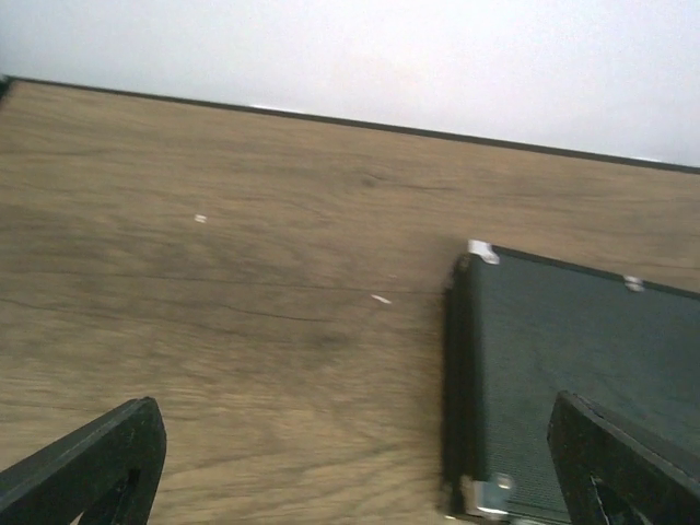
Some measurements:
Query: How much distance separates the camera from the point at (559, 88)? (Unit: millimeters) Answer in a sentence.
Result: The point at (559, 88) lies at roughly 513 millimeters from the camera.
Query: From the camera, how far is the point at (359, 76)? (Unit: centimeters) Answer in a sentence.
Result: Seen from the camera, the point at (359, 76) lies at a depth of 49.4 centimeters.
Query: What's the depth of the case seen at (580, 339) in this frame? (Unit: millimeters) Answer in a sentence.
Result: From the viewpoint of this photo, the case seen at (580, 339) is 323 millimeters away.
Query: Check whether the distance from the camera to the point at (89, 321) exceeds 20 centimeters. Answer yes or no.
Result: Yes.
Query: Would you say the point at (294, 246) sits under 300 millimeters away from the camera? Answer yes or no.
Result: No.
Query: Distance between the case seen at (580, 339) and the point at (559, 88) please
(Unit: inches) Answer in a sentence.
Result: The 3D distance between the case seen at (580, 339) and the point at (559, 88) comes to 13.4 inches.
